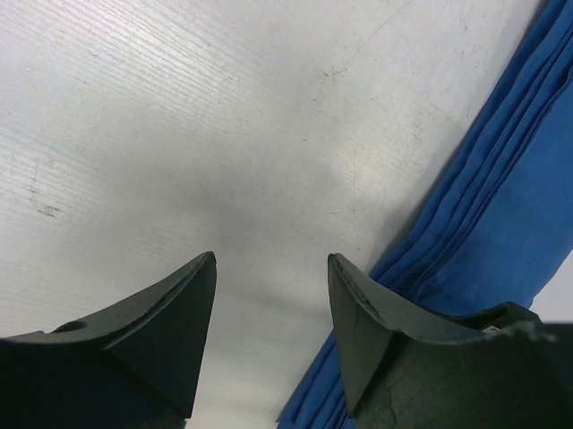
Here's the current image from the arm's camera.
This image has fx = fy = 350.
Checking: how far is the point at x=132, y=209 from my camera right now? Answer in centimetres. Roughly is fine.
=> 21
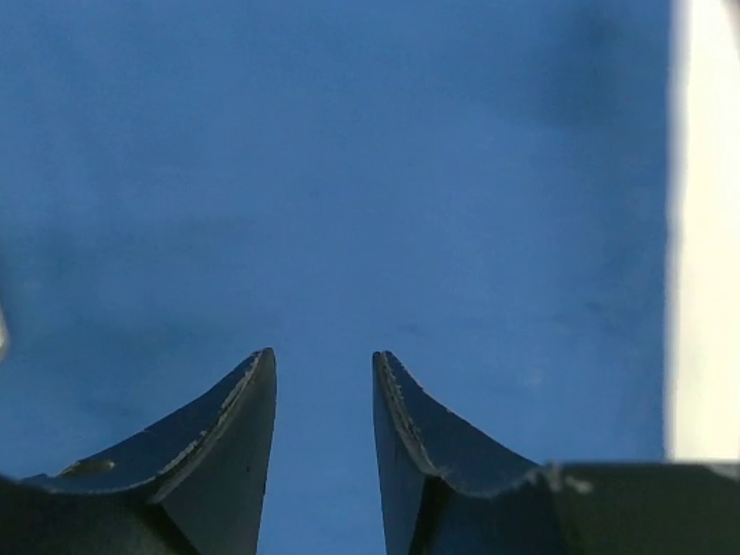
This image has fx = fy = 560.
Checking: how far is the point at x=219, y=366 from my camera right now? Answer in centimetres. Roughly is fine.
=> 31
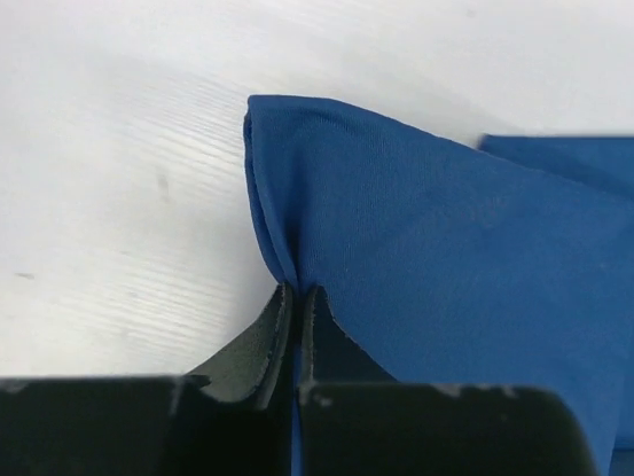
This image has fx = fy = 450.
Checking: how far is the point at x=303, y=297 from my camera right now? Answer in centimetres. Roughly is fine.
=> 13
